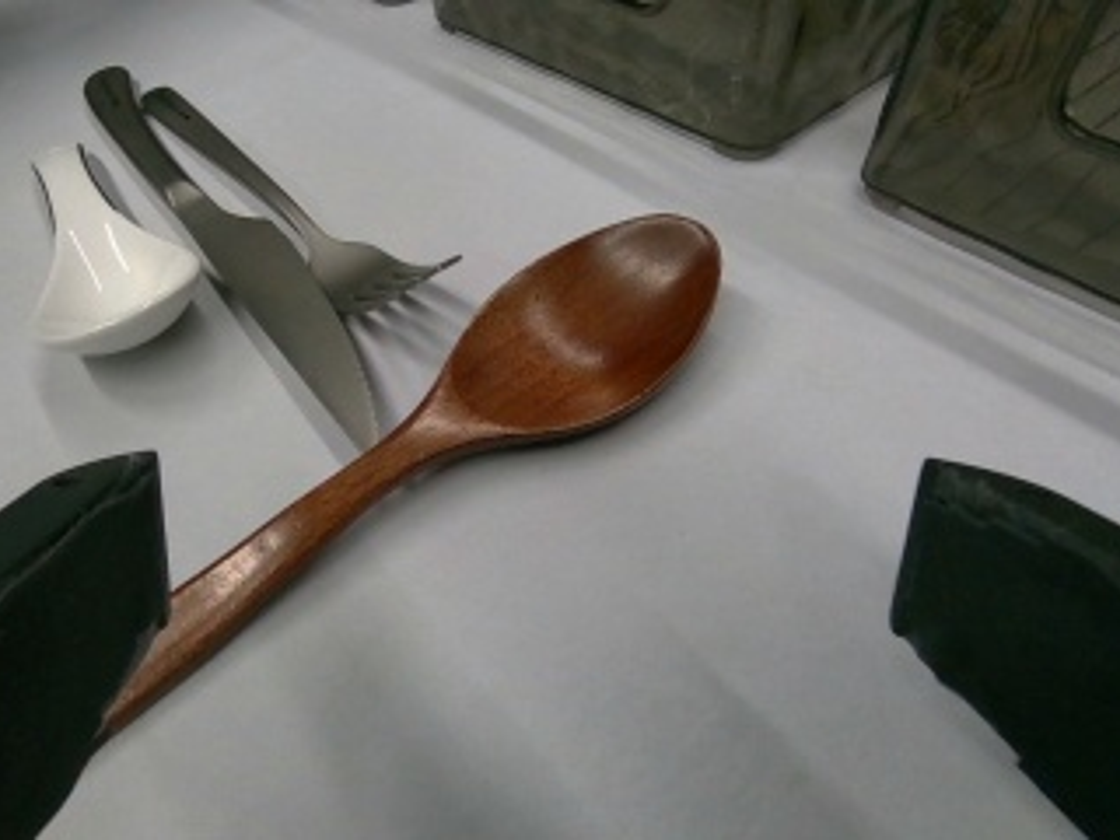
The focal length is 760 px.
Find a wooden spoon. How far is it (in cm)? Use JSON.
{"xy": [582, 334], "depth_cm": 15.7}
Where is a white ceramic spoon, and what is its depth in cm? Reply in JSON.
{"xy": [124, 274], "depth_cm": 19.2}
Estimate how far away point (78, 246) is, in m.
0.202
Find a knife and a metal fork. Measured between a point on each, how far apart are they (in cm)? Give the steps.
Knife: pixel (253, 253), depth ≈ 20.2 cm
Metal fork: pixel (365, 278), depth ≈ 19.3 cm
Gap in the image plane ≈ 3.2 cm
Depth gap = 20.2 - 19.3 = 0.9 cm
Total distance = sqrt(gap in the image plane^2 + depth gap^2) = sqrt(3.2^2 + 0.9^2) = 3.3 cm
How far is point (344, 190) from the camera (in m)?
0.224
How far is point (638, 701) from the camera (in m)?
0.121
